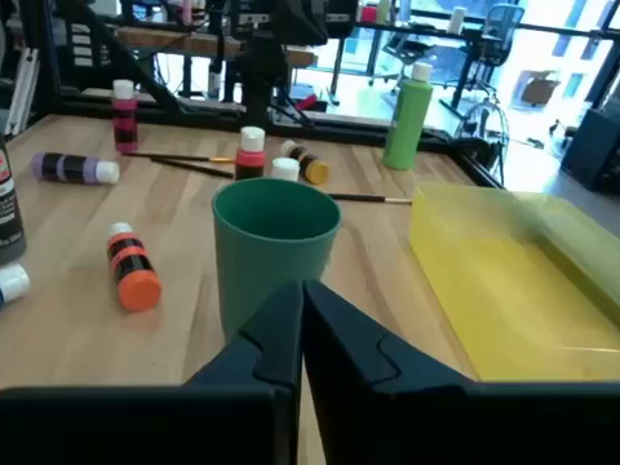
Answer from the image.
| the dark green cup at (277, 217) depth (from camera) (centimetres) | 32.7 |
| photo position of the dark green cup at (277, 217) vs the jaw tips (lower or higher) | higher |
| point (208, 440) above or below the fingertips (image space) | below |
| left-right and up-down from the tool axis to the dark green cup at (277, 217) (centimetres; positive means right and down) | -0.6, 5.1 |
